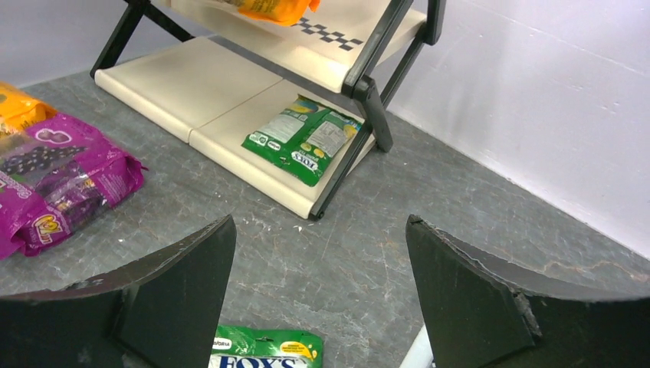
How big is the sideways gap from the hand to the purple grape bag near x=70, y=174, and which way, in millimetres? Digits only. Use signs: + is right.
-285
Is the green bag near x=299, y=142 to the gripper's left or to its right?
left
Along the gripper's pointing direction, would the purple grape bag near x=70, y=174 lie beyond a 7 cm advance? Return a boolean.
true
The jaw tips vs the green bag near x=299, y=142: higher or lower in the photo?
lower
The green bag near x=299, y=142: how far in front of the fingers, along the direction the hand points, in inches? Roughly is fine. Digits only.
12
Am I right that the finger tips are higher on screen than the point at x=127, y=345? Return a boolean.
true
